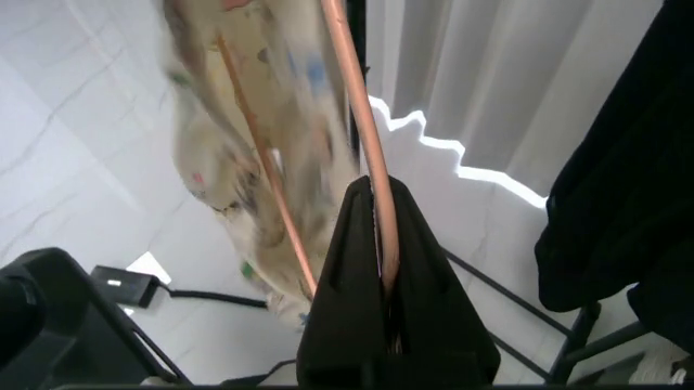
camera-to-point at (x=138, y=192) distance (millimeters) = 1276
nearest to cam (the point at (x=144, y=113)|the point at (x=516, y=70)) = point at (x=516, y=70)
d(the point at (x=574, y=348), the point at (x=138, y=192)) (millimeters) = 1492
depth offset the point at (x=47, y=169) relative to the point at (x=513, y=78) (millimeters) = 349
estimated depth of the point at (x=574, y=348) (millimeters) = 935
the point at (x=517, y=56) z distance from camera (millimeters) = 956
